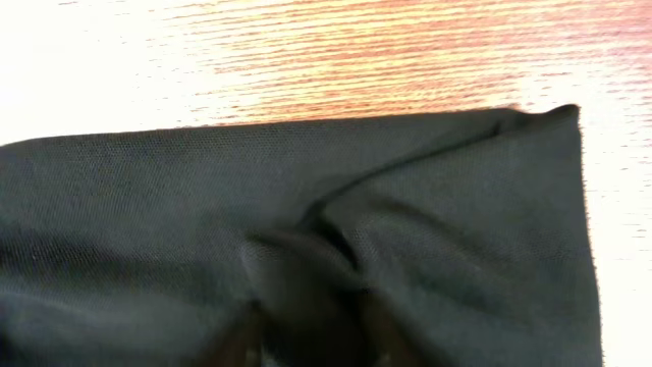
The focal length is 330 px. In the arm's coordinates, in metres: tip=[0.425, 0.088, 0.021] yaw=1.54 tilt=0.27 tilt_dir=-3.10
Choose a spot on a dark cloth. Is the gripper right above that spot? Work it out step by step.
Dark cloth: at (173, 224)
Going straight down, the gripper lands at: (323, 273)
Offset right in the picture ≈ -0.054 m
Offset up in the picture ≈ 0.014 m
Picture right, in the arm's axes = (cos(yaw), sin(yaw)) = (cos(1.54), sin(1.54)) = (0.031, 1.000)
Picture up, in the arm's axes = (-sin(yaw), cos(yaw)) = (-1.000, 0.031)
Move = offset right * picture right + offset up * picture up = -0.054 * (0.031, 1.000) + 0.014 * (-1.000, 0.031) = (-0.016, -0.054) m
Goal = tip + move = (0.425, 0.088) + (-0.016, -0.054) = (0.409, 0.034) m
Distance to move = sqrt((-0.016)^2 + (-0.054)^2) = 0.056 m
Lined up (within 0.02 m)? 0.056 >= 0.02, so no
